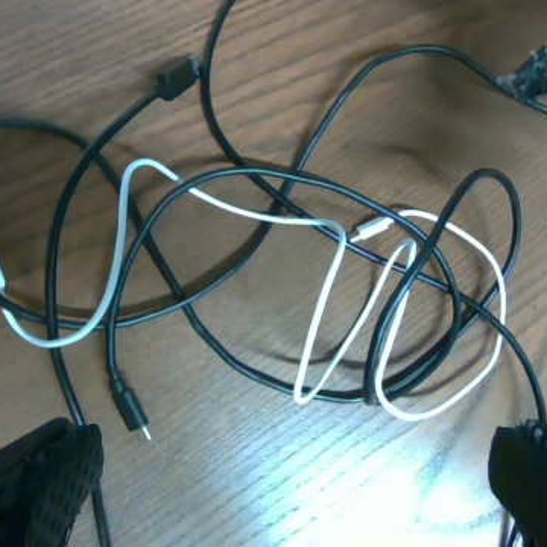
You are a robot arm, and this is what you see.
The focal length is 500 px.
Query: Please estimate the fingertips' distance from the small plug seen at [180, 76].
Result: about 24.5 cm
